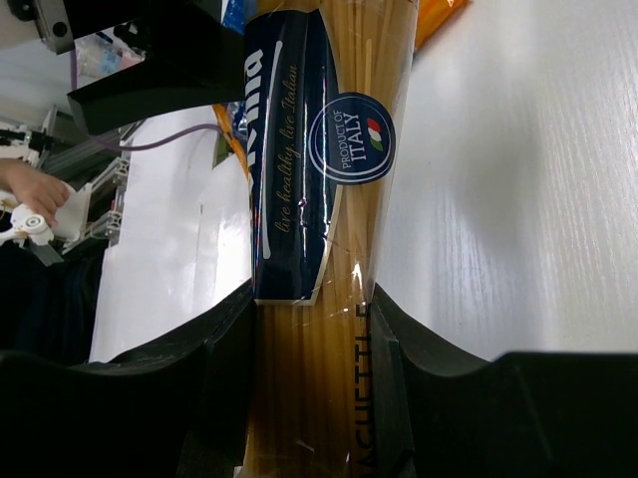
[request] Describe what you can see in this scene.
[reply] A clear pack of spaghetti with a dark blue label reading "Product of Italy" is between two black gripper fingers, above a white surface. Parts of orange and blue packaging show behind it. On the left there is a purple cable, and a person's hand is on a white device.
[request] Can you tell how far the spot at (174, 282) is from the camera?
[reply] About 56.0 centimetres.
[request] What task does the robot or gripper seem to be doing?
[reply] It seems to be picking up or moving a pack of spaghetti.
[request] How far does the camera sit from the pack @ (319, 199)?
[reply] About 11.8 centimetres.
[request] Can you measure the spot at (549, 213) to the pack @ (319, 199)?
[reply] About 16.9 centimetres.
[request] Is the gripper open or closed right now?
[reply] The gripper is closed around something.
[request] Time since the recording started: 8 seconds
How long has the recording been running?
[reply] 8 seconds
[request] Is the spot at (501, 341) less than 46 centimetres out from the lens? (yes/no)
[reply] Yes.
